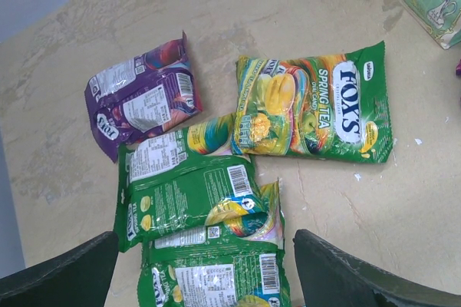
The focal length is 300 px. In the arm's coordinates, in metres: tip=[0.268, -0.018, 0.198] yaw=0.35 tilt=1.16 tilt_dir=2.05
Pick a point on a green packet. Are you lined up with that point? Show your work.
Green packet: at (222, 269)
Spot straight below the gripper: (251, 258)
Gap right in the picture ≈ -0.029 m
Gap up in the picture ≈ -0.010 m
Picture right, in the arm's axes = (cos(yaw), sin(yaw)) = (cos(0.35), sin(0.35)) = (0.939, 0.343)
Picture up, in the arm's axes = (-sin(yaw), cos(yaw)) = (-0.343, 0.939)
Move = gap right × picture right + gap up × picture up = -0.029 × (0.939, 0.343) + (-0.010) × (-0.343, 0.939) = (-0.024, -0.019) m
Target = tip + move = (0.268, -0.018) + (-0.024, -0.019) = (0.244, -0.037) m
Length of the move = √((-0.024)² + (-0.019)²) = 0.031 m
Lined up (within 0.02 m)? 0.031 ≥ 0.02, so no
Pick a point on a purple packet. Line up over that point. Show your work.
Purple packet: at (142, 96)
Spot straight below the gripper: (251, 258)
Gap right in the picture ≈ -0.130 m
Gap up in the picture ≈ 0.197 m
Picture right, in the arm's axes = (cos(yaw), sin(yaw)) = (cos(0.35), sin(0.35)) = (0.939, 0.343)
Picture up, in the arm's axes = (-sin(yaw), cos(yaw)) = (-0.343, 0.939)
Move = gap right × picture right + gap up × picture up = -0.130 × (0.939, 0.343) + 0.197 × (-0.343, 0.939) = (-0.190, 0.140) m
Target = tip + move = (0.268, -0.018) + (-0.190, 0.140) = (0.078, 0.122) m
Length of the move = √((-0.190)² + 0.140²) = 0.236 m
Lined up before the move (within 0.02 m)? 0.236 ≥ 0.02, so no
